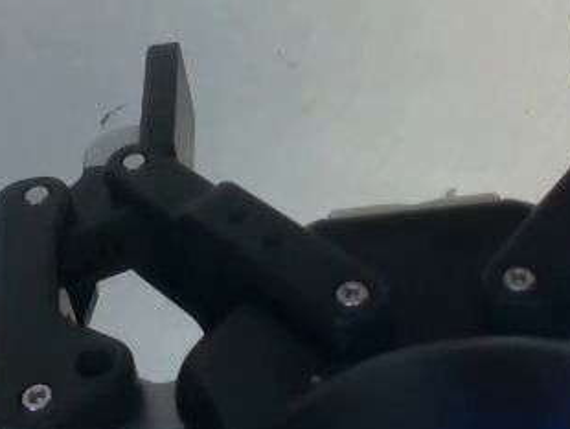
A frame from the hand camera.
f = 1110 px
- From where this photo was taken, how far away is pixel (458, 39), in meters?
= 0.447
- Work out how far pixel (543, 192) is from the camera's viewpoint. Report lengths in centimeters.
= 51.2
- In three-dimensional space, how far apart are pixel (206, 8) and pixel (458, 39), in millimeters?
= 101
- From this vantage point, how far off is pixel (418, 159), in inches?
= 19.5
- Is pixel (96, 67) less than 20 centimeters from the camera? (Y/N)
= N.
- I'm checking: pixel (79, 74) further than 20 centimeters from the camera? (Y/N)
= Y.
